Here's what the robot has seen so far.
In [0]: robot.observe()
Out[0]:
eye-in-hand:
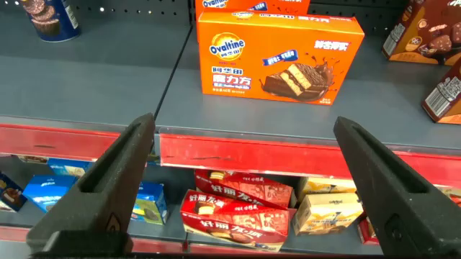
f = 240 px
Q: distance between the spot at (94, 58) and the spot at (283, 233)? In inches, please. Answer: About 18.0 inches.
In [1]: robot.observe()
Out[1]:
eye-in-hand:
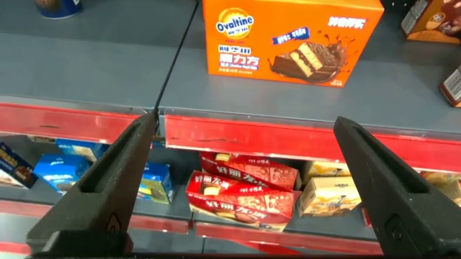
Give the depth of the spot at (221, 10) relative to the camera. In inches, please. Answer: Approximately 9.3 inches.
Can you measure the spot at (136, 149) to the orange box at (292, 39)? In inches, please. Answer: Close to 8.3 inches.
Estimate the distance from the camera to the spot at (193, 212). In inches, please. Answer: It's roughly 23.0 inches from the lens.
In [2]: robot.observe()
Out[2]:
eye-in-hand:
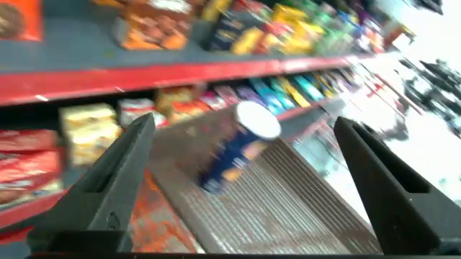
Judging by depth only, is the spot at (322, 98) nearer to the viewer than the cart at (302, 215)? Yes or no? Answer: no
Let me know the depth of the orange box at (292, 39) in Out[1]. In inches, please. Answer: I'd say 9.8 inches.
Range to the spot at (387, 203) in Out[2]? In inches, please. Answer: Looks like 3.2 inches.
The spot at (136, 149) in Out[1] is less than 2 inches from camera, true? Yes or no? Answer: no
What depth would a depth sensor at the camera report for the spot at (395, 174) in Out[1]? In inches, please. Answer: Roughly 3.4 inches from the viewpoint.
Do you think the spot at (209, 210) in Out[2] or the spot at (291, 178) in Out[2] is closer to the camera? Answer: The spot at (209, 210) in Out[2] is nearer.
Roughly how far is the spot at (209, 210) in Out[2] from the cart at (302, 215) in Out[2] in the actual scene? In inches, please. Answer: Estimated: 9.9 inches.
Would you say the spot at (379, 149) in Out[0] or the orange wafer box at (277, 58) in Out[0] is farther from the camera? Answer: I think the orange wafer box at (277, 58) in Out[0].
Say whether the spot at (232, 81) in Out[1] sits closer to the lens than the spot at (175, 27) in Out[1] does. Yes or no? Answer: yes
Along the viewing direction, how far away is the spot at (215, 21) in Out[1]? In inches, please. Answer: Close to 9.7 inches.
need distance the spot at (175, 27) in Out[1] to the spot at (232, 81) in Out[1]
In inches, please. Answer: Estimated: 6.3 inches.
